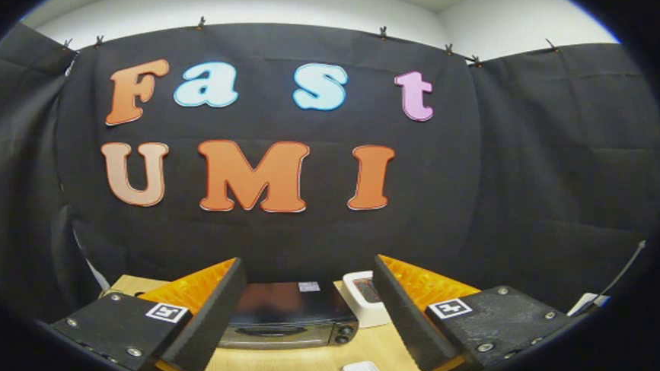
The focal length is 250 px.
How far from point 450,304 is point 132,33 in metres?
1.322

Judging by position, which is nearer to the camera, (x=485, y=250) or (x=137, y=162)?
(x=137, y=162)

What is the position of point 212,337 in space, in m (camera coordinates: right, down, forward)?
(-0.048, 0.077, 0.079)

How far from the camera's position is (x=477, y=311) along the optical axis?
0.070 metres

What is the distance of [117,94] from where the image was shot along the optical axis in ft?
1.847

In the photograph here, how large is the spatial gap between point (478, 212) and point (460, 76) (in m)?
0.635

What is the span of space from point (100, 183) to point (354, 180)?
93.4 centimetres

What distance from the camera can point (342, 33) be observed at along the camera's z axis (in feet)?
2.208

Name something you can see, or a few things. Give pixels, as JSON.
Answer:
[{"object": "dark toaster oven", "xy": [288, 317]}]

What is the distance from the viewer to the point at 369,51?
70.6cm

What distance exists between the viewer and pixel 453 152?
33.67 inches

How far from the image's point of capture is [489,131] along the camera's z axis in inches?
32.01

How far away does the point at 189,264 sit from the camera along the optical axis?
767mm

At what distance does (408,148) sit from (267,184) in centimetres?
48.4

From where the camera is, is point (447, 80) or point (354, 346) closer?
point (354, 346)

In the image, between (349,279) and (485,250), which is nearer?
(349,279)

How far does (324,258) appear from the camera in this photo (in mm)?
854

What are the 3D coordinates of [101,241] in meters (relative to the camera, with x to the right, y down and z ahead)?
(-0.937, 0.287, 0.680)
